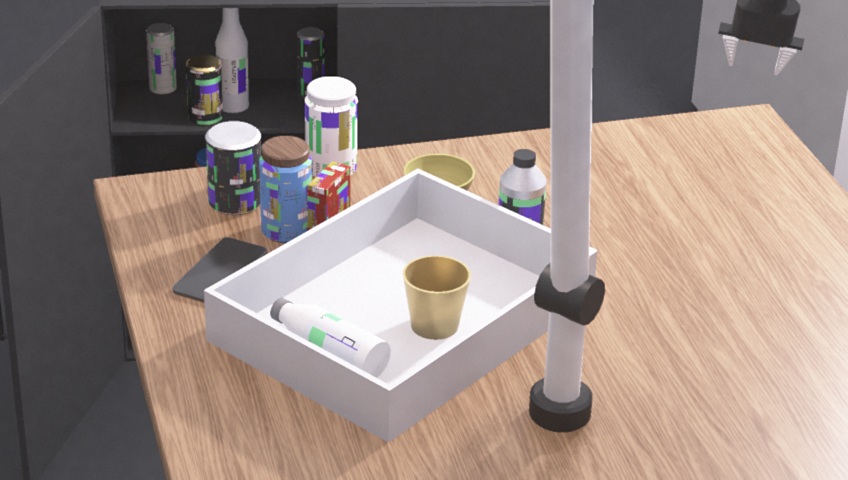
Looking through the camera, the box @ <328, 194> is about 8.3 feet away.
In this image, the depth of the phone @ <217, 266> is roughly 8.2 feet.
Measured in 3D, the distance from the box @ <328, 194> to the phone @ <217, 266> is 0.6 feet.
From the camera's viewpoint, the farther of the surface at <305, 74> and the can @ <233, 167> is the surface at <305, 74>.
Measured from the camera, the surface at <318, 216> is 8.4 feet away.
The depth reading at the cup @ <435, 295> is 7.7 feet.
